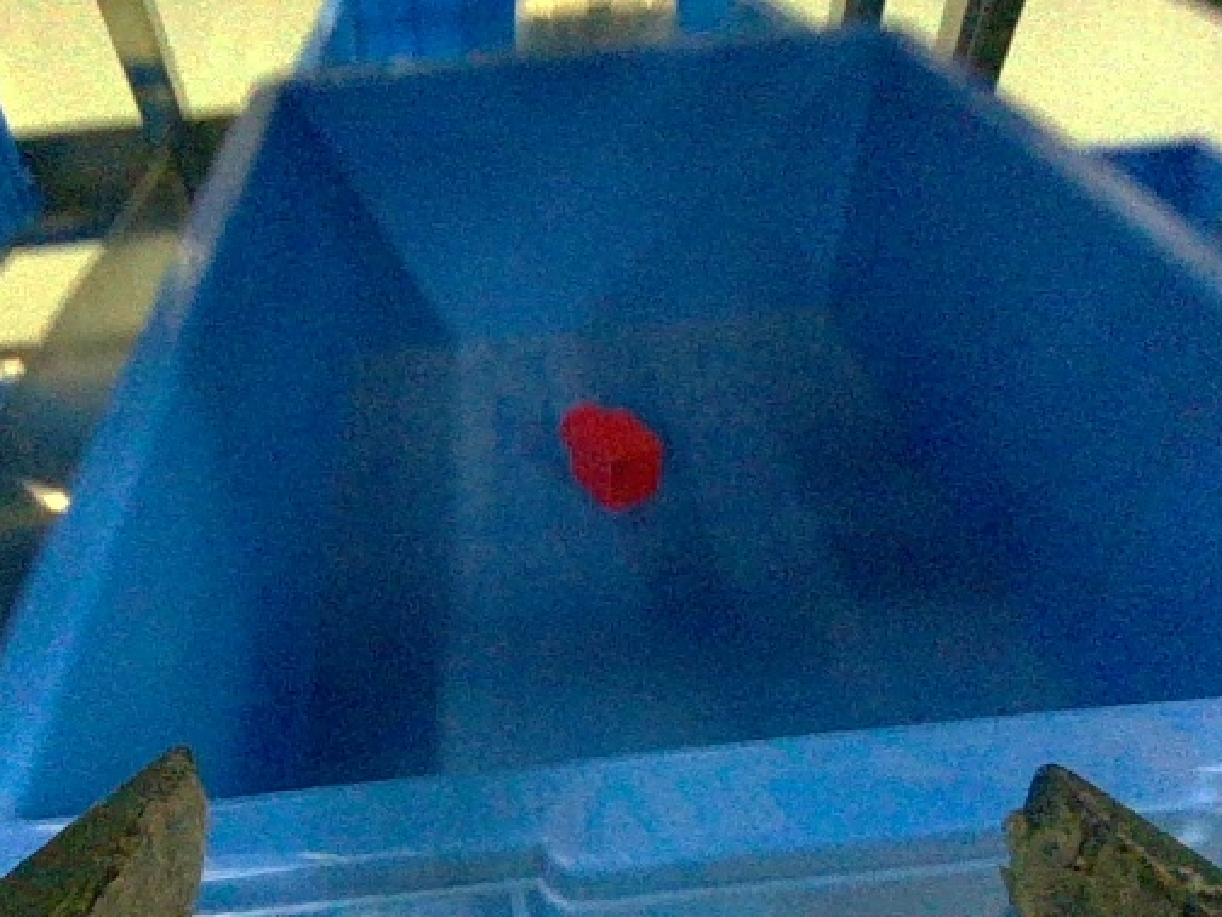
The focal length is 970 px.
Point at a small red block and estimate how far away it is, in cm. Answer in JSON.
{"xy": [614, 450], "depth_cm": 49.0}
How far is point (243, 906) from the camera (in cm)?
17.7
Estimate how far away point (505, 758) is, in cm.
40.2
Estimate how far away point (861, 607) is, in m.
0.444
